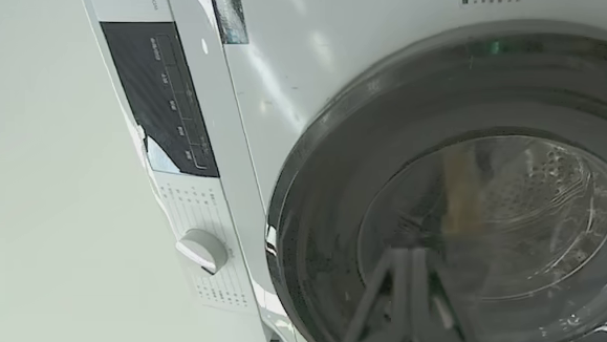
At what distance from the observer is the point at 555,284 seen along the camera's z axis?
571 mm

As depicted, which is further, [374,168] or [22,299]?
[22,299]

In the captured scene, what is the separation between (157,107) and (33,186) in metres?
1.01

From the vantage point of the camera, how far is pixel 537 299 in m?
0.58

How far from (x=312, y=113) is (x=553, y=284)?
35.0 centimetres

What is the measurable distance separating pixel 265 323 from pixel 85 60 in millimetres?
777

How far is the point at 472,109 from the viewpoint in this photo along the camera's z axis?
1.363ft

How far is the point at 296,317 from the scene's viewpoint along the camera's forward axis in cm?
56.6

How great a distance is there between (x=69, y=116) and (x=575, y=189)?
43.69 inches

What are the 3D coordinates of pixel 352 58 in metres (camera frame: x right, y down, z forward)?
(0.042, -0.095, 0.455)

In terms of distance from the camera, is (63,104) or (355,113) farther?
(63,104)

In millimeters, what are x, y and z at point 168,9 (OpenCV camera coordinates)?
(-109, -132, 479)

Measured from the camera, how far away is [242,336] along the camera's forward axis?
67.3 cm

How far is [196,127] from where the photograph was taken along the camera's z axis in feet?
1.74

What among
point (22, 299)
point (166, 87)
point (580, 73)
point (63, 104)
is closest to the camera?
point (580, 73)

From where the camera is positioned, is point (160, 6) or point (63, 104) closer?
point (160, 6)

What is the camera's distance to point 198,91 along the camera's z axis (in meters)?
0.51

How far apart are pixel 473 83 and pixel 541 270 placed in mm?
292

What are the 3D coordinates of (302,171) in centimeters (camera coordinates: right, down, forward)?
(-0.1, 0.1, 46.2)

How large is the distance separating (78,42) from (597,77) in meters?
1.05

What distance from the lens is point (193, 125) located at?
531 mm

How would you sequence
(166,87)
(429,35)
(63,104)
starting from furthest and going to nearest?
(63,104) → (166,87) → (429,35)

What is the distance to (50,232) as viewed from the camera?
57.98 inches
